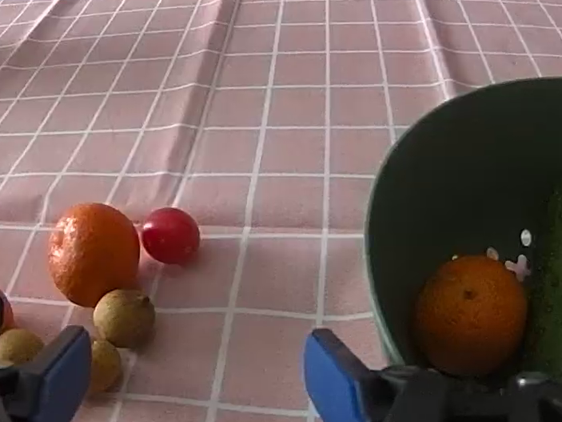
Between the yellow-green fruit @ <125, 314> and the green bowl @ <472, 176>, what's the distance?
0.153 meters.
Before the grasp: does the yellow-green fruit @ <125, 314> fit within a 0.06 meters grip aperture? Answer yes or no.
Yes.
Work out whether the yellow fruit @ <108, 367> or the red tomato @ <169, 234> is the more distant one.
The red tomato.
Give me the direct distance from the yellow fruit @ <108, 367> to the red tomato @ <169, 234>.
0.071 meters.
